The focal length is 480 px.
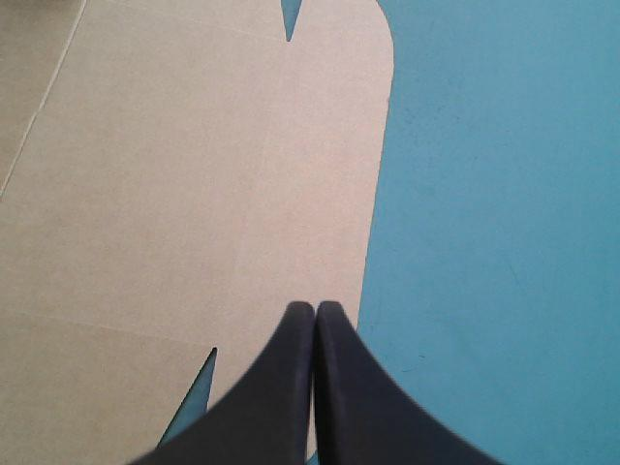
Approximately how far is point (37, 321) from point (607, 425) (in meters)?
0.42

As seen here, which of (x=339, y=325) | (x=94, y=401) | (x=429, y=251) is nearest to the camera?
(x=339, y=325)

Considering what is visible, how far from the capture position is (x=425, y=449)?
0.06 metres

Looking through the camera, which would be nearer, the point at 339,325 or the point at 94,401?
the point at 339,325

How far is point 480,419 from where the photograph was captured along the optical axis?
13.80 inches

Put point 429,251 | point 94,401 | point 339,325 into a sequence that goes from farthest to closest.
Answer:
1. point 429,251
2. point 94,401
3. point 339,325

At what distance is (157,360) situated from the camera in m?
0.34

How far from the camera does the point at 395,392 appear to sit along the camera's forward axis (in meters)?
0.08

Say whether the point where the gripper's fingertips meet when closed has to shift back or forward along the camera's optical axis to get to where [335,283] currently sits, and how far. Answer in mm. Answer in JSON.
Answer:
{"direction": "forward", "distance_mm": 249}

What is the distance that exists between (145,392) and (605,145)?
0.44m

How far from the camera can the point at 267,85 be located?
1.393 feet

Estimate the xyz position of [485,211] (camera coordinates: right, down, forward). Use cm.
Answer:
(14.9, 0.1, 40.5)

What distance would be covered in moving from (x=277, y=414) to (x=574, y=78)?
0.49 m

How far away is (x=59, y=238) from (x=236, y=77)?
196 mm

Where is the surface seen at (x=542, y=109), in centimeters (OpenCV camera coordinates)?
(21.5, -9.2, 44.4)

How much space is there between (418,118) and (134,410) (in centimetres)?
32.4

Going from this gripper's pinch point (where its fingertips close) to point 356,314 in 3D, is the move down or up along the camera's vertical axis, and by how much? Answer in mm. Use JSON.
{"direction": "down", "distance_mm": 47}

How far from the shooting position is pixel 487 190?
41.2 cm

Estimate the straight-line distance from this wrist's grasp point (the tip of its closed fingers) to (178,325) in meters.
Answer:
0.25

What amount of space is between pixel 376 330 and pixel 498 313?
99 mm

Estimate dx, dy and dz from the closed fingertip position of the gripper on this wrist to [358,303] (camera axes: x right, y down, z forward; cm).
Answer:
(3.7, 4.0, 24.6)

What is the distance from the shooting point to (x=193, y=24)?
0.44 m

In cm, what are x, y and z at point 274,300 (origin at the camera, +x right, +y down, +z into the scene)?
(-2.6, 6.9, 36.2)

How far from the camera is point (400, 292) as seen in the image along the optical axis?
37.5cm

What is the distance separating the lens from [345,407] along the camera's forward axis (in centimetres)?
7.4

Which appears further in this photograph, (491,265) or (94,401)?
(491,265)

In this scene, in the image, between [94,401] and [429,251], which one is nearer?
[94,401]
